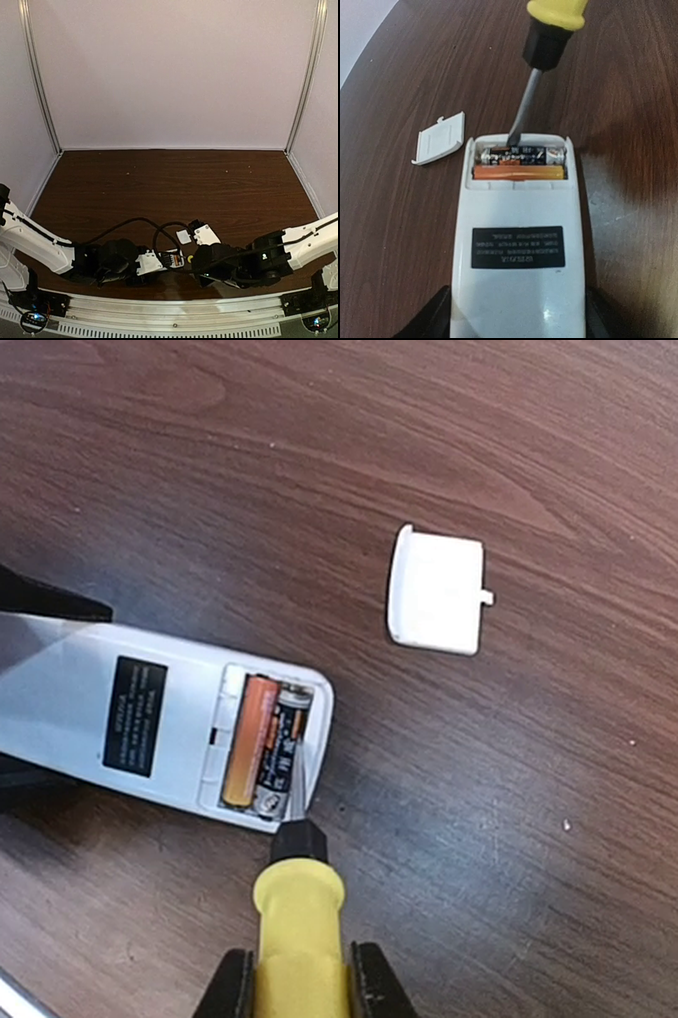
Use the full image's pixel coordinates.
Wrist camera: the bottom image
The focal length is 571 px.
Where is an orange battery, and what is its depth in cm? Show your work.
Location: (243, 744)
Opposite edges: (235, 808), (264, 679)
Apparent span = √((264 - 235)² + (808 - 679)²) = 132 px
Actual span ≈ 4.3 cm
Depth = focal length × actual span / apparent span = 571 × 4.3 / 132 = 18.6 cm
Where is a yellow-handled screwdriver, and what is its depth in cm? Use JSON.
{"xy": [299, 929], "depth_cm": 9.2}
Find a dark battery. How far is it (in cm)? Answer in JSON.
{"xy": [284, 747], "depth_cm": 17.7}
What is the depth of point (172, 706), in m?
0.174
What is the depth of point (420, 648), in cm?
20.7
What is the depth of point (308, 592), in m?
0.219
